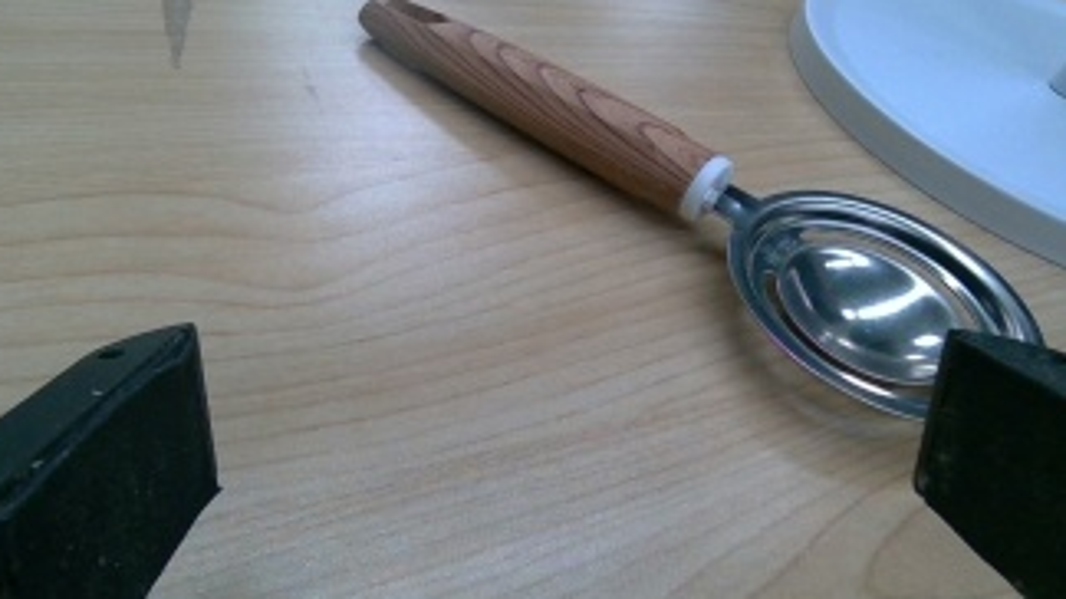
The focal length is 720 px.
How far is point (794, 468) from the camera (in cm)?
14.2
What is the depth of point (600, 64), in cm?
23.7
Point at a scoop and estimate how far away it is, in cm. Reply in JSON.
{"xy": [857, 281], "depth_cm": 16.6}
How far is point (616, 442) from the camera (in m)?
0.139
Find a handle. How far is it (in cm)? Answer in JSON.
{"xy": [590, 126], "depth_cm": 18.2}
